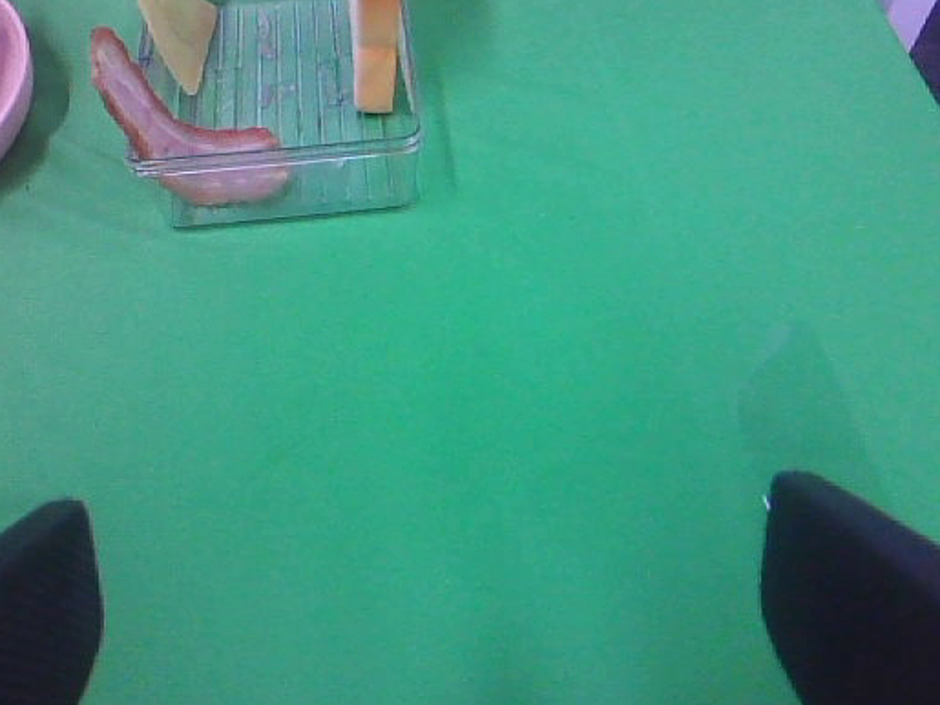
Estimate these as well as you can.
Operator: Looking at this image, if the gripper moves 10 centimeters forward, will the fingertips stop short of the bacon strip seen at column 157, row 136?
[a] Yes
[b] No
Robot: a
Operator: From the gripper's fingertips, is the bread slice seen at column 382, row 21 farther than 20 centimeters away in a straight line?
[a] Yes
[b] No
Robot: a
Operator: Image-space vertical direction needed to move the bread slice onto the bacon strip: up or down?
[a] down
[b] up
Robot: a
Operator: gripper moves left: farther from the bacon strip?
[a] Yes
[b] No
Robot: b
